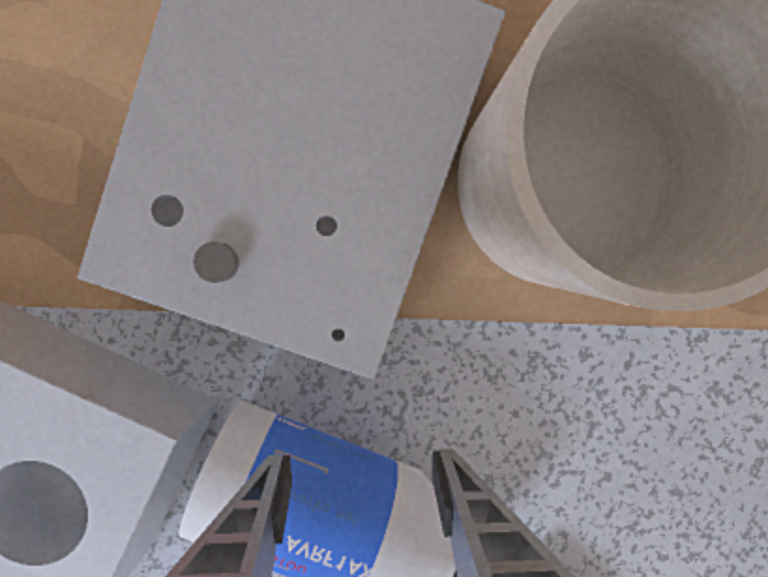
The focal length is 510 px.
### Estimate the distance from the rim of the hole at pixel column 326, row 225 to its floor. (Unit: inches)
0.3

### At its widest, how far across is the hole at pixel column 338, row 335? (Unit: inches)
0.2

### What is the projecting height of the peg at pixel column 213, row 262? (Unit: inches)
0.3

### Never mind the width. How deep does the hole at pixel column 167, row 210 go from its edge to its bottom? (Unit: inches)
0.4

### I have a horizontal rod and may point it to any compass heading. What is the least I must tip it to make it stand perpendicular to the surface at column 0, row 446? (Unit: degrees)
90

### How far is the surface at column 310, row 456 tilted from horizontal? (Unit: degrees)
60

